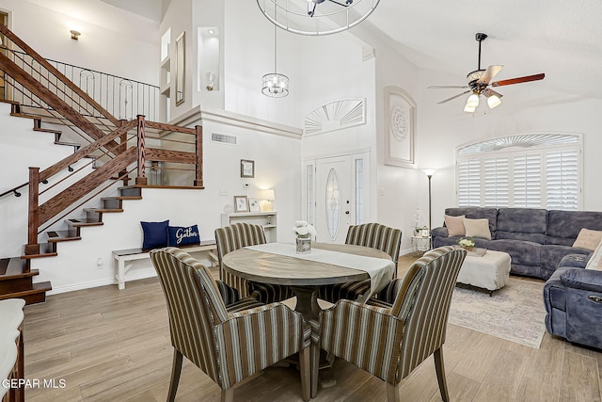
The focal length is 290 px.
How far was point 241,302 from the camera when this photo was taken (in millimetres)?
2070

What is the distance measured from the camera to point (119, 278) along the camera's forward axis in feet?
12.7

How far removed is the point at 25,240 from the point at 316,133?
554 centimetres

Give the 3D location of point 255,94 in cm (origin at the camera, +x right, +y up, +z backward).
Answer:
(-99, 230, -627)

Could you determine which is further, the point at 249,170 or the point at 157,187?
the point at 249,170

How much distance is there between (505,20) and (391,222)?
3.77m

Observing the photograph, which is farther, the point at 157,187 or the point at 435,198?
the point at 435,198

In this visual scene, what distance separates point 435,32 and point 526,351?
4.02 meters

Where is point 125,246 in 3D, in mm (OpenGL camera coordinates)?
(-2599, -669, -4293)

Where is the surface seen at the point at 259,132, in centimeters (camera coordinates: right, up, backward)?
(-87, 143, -604)

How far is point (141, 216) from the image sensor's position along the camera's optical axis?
176 inches

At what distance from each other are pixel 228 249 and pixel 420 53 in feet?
17.3

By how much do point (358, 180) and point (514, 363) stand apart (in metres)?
4.23

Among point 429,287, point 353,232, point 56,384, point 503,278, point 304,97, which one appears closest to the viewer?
point 429,287

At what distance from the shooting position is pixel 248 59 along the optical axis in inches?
243

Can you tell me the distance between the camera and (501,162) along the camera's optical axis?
18.6 ft

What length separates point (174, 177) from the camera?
627 cm

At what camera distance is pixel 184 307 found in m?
1.45

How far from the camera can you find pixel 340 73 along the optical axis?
632cm

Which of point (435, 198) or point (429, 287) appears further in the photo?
point (435, 198)

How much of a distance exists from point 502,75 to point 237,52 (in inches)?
193

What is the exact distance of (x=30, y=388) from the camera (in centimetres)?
188

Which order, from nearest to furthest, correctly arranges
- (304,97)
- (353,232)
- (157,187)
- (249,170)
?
(353,232)
(157,187)
(249,170)
(304,97)
